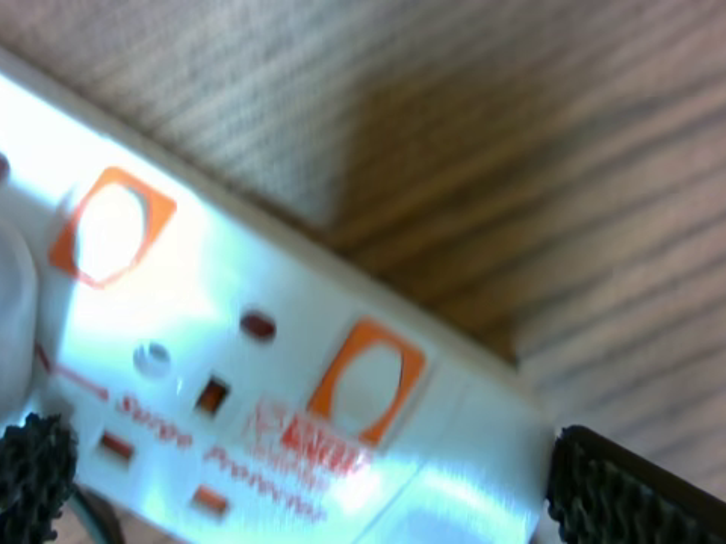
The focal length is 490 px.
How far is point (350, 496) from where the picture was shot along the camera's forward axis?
9.5 centimetres

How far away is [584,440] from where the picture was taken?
0.091 m

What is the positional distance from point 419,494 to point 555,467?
27mm

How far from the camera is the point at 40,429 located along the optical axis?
8.1 cm

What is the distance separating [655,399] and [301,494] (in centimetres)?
8.4

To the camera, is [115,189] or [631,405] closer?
[115,189]

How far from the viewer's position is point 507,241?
107 mm

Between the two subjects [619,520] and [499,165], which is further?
[499,165]

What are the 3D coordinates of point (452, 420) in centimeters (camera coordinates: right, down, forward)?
(1.6, 2.8, 9.3)

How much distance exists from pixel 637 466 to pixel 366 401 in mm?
43

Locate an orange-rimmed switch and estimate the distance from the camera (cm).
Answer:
[366, 377], 9.0 cm

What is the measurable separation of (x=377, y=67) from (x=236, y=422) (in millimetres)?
74

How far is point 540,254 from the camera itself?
0.355ft

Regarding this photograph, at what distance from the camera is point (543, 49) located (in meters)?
0.097

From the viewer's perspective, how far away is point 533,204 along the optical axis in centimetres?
10.5

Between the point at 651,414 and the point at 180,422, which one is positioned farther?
the point at 651,414

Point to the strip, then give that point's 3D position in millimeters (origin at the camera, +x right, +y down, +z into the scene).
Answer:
(291, 363), at (-13, 16, 88)

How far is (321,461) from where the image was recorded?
9.3 cm

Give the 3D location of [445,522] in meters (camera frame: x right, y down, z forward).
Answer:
(0.016, 0.049, 0.097)
